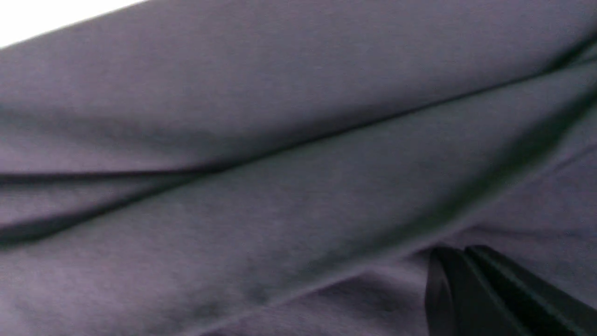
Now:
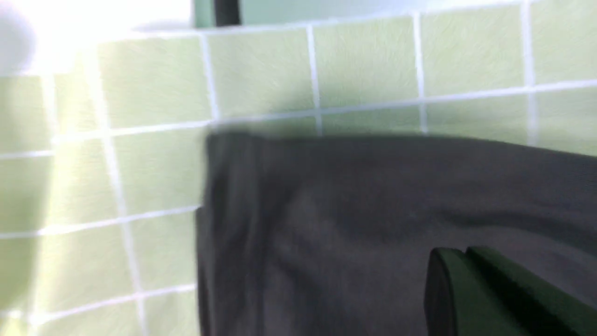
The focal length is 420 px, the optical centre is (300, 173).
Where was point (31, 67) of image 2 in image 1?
out of view
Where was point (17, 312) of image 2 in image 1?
out of view
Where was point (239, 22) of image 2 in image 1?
out of view
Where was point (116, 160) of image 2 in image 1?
out of view
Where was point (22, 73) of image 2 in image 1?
out of view
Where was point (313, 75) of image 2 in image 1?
out of view
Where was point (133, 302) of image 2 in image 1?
out of view
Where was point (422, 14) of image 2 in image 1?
out of view
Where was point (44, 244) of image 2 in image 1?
out of view
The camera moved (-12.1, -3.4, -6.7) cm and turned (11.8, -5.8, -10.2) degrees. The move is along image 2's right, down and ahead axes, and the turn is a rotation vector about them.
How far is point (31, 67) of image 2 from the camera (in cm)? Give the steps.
Same point in image 1: out of view, so can't triangulate
Estimated depth ≈ 20.3 cm
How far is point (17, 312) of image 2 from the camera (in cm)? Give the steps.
Same point in image 1: out of view, so can't triangulate
Estimated depth ≈ 20.9 cm
